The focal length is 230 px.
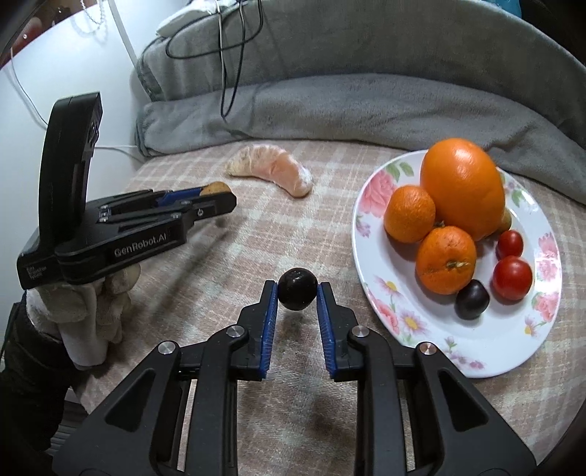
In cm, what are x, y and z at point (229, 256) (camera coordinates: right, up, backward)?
(-5.5, -2.1, -18.6)

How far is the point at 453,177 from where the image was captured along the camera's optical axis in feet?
0.360

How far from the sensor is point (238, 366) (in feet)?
0.211

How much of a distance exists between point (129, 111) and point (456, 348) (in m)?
0.561

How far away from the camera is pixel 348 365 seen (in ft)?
0.215

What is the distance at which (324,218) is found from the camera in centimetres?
18.9

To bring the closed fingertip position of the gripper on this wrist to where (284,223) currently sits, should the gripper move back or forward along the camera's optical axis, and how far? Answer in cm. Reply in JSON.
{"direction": "forward", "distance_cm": 6.6}

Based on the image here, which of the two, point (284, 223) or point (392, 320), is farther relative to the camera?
point (284, 223)

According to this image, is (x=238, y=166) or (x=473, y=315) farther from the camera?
(x=238, y=166)

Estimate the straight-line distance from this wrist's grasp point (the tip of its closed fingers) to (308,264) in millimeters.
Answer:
41

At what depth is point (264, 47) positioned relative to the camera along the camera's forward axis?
0.733ft

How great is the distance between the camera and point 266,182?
0.233 meters

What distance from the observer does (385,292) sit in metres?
0.113

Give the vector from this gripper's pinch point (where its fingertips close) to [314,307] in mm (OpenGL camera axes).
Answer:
(12, -15, -17)

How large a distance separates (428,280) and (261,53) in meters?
0.318

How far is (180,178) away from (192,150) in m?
0.073

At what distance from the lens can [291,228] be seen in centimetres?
19.1

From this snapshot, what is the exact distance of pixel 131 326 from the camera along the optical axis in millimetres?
155

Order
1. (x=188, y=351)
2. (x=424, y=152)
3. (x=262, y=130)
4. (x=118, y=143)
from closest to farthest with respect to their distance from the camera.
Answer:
(x=188, y=351)
(x=424, y=152)
(x=262, y=130)
(x=118, y=143)

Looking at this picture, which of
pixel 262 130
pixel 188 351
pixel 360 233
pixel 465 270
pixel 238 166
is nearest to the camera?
pixel 188 351

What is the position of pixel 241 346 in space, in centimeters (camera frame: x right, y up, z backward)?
(-1.9, -4.2, -7.2)

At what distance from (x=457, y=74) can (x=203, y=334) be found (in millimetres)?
365

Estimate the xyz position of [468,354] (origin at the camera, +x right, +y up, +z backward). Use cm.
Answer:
(9.3, -6.6, -8.0)

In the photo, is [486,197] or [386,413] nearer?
[386,413]

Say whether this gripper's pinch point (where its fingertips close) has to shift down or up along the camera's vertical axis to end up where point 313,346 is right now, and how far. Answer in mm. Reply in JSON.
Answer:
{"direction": "down", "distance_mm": 36}

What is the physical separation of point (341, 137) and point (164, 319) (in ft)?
0.862

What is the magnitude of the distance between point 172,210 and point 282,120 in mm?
187
